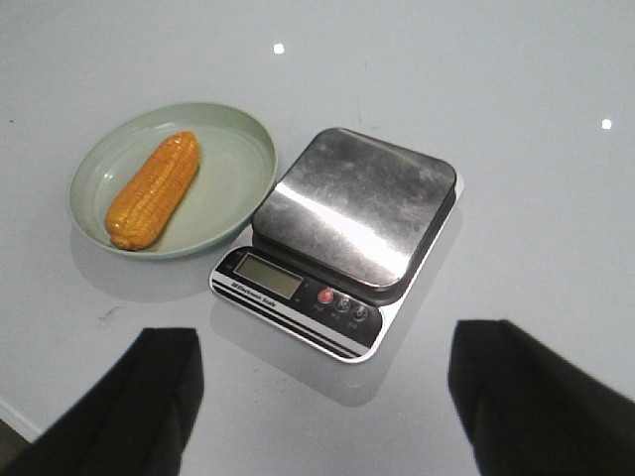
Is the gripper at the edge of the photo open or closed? It is open.
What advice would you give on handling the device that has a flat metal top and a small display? Lift it by its base with a steady grip, and avoid pressing hard on the metal top.
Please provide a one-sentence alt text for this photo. A digital scale sits on a pale, glossy table beside a green dish, with two dark, blurred gripper fingers in the foreground.
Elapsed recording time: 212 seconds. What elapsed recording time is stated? The stated elapsed recording time is 212 seconds.
Tell me which of the corn near 154,189 and the surface at 192,346 sits nearer to the lens. the surface at 192,346
